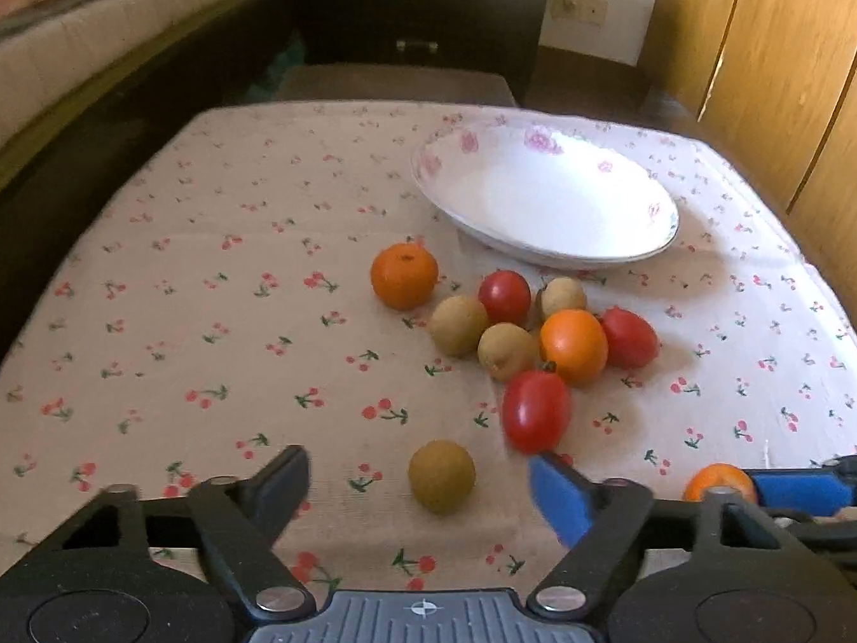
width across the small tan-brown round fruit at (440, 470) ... 2.6 cm
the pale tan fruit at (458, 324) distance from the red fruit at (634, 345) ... 8.9 cm
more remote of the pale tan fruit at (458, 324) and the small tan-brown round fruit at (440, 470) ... The pale tan fruit
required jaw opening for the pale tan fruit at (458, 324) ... 2.4 cm
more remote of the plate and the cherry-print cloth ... The plate
